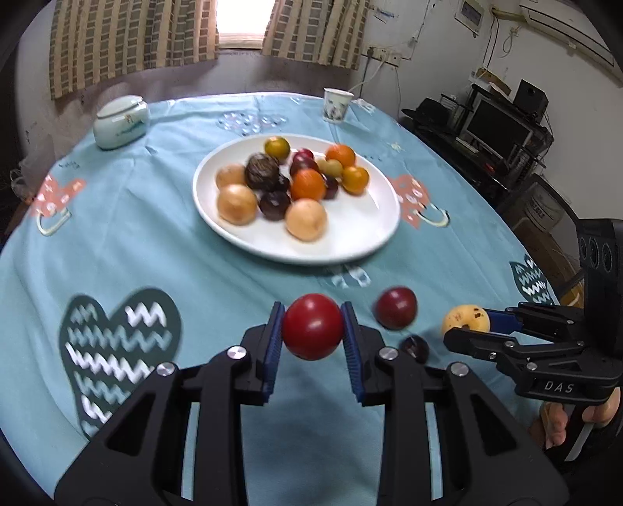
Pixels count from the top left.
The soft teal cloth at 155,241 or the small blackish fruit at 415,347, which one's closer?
small blackish fruit
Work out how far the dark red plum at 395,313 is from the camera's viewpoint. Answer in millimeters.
188
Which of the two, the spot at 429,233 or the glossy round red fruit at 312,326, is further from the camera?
spot at 429,233
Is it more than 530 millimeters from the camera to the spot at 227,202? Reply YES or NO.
NO
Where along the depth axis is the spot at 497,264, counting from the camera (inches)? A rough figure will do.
12
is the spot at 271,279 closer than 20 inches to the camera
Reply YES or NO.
YES
